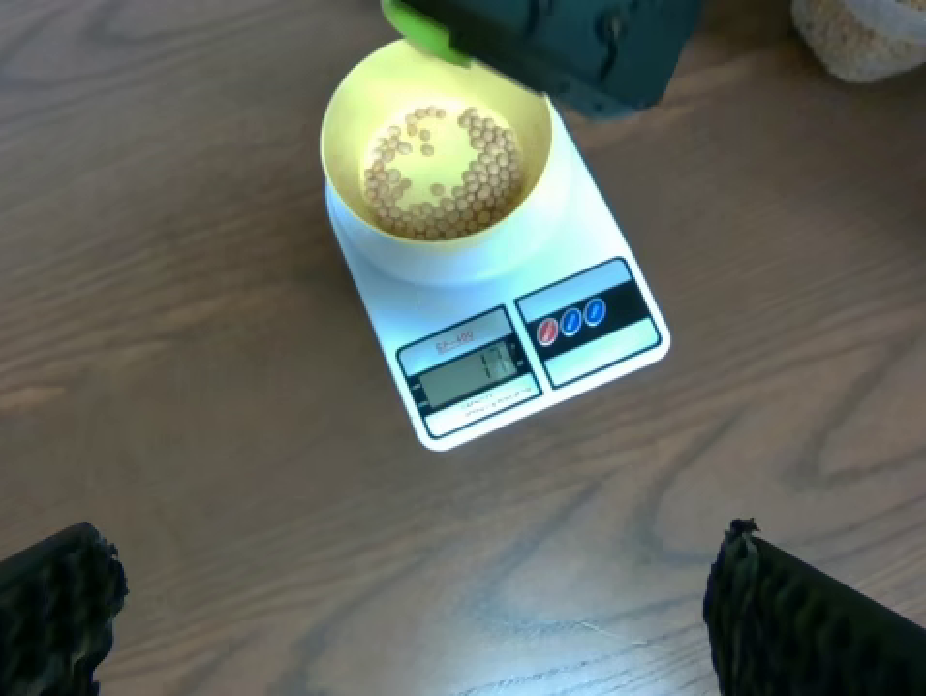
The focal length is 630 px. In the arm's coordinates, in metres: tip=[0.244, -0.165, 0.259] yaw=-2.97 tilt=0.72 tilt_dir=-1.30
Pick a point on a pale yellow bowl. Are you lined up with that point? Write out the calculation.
Pale yellow bowl: pixel (403, 80)
Going straight down, the gripper lands at: (459, 533)
Error right in the image ≈ -0.028 m
Error up in the image ≈ 0.243 m
Image right, in the arm's axes = (cos(yaw), sin(yaw)) = (cos(-2.97), sin(-2.97)) = (-0.985, -0.171)
Image up, in the arm's axes = (-sin(yaw), cos(yaw)) = (0.171, -0.985)
Move = error right × image right + error up × image up = -0.028 × (-0.985, -0.171) + 0.243 × (0.171, -0.985) = (0.069, -0.235) m
New position = tip + move = (0.244, -0.165) + (0.069, -0.235) = (0.313, -0.400) m
Length of the move = √(0.069² + (-0.235)²) = 0.245 m
Lined up (within 0.02 m)? 0.245 ≥ 0.02, so no
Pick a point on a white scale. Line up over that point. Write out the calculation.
White scale: pixel (502, 346)
Going straight down, the gripper lands at: (459, 533)
Error right in the image ≈ 0.026 m
Error up in the image ≈ 0.102 m
Image right, in the arm's axes = (cos(yaw), sin(yaw)) = (cos(-2.97), sin(-2.97)) = (-0.985, -0.171)
Image up, in the arm's axes = (-sin(yaw), cos(yaw)) = (0.171, -0.985)
Move = error right × image right + error up × image up = 0.026 × (-0.985, -0.171) + 0.102 × (0.171, -0.985) = (-0.008, -0.105) m
New position = tip + move = (0.244, -0.165) + (-0.008, -0.105) = (0.236, -0.270) m
Length of the move = √((-0.008)² + (-0.105)²) = 0.105 m
Already lined up (within 0.02 m)? 0.105 ≥ 0.02, so no
